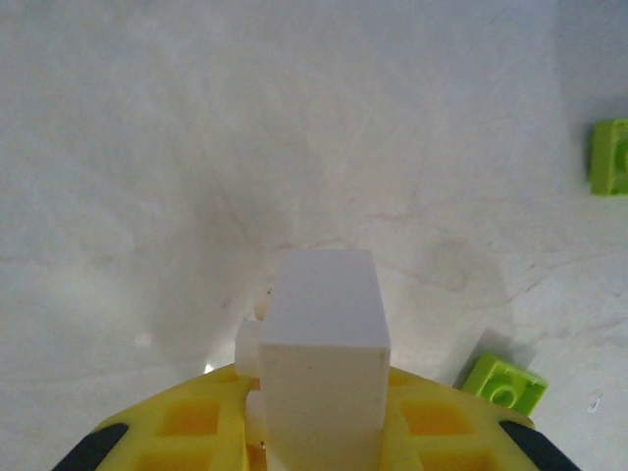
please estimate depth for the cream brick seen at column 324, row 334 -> 2.4 inches
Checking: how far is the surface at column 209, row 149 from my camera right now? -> 5.8 inches
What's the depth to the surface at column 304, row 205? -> 6.2 inches
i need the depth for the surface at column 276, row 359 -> 2.4 inches
